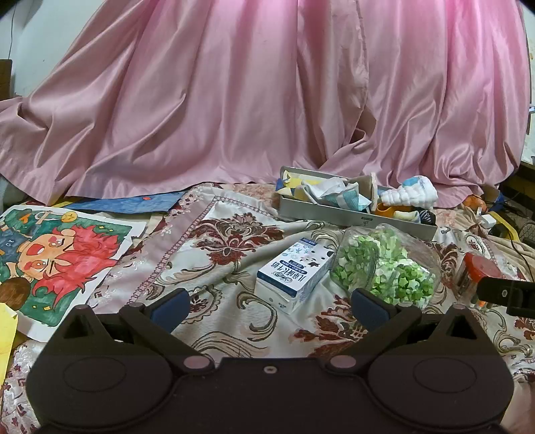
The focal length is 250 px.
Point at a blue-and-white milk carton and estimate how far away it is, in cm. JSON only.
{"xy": [291, 277], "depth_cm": 27.2}
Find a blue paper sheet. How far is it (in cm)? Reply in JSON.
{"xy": [134, 204], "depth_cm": 42.0}
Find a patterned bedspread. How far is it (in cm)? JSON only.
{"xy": [234, 274], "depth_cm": 29.1}
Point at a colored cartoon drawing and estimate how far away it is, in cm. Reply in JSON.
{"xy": [57, 257], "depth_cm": 24.6}
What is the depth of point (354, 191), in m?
0.43
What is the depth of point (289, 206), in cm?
45.7
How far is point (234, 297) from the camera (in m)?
0.26
